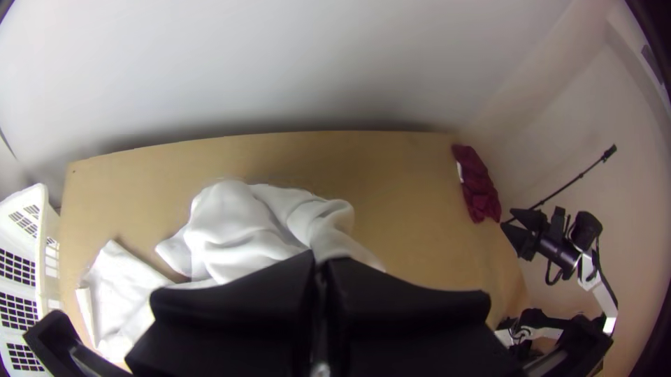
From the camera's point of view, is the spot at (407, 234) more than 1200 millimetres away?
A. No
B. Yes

A.

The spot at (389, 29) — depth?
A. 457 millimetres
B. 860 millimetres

A.

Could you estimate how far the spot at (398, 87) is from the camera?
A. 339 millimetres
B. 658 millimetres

B.

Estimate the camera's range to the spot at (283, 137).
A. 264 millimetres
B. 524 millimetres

B.

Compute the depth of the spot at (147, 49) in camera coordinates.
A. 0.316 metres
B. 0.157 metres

A.

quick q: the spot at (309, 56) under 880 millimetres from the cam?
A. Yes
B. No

A.

